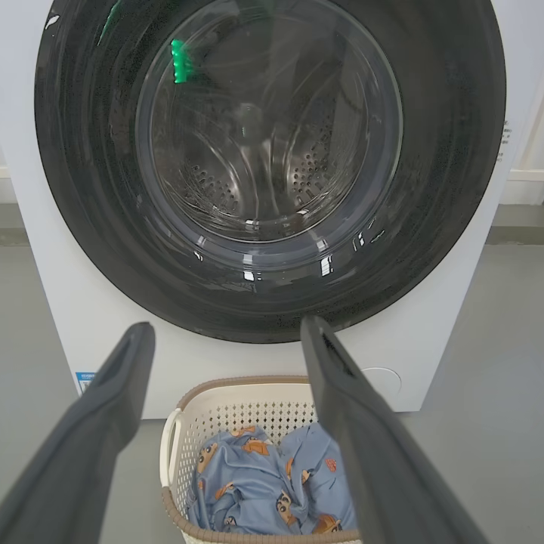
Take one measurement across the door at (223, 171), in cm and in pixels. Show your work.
True size ~ 48.0 cm
Endpoints: (44, 171), (492, 171)
Size in pixels = 492 - 44 = 448 px
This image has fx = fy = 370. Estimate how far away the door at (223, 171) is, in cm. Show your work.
Depth = focal length * true size / size in pixels = 370 * 48.0 / 448 = 39.6 cm
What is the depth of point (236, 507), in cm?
46.2
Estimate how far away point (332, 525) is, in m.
0.442
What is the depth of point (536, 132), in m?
1.252
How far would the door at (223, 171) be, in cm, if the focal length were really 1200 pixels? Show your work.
Depth = focal length * true size / size in pixels = 1200 * 48.0 / 448 = 128.6 cm
